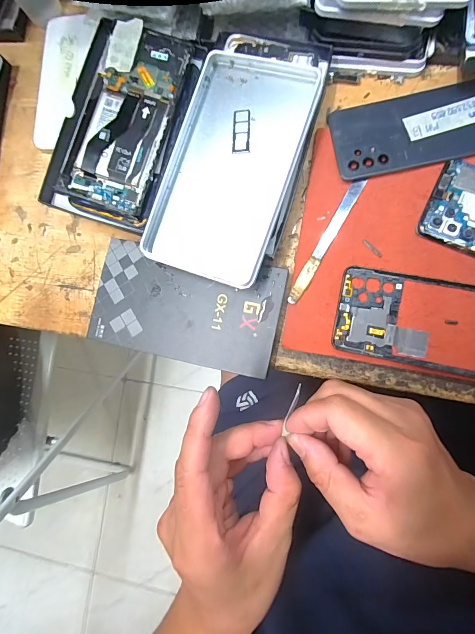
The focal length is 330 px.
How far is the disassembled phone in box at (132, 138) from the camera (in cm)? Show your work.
Edges: (152, 29), (85, 218)
True span ~ 18.0 cm
Apparent span = sqrt((152 - 85)**2 + (218 - 29)**2) = 201 px
Distance from the camera = focal length * true span / apparent span = 330 * 18.0 / 201 = 29.6 cm
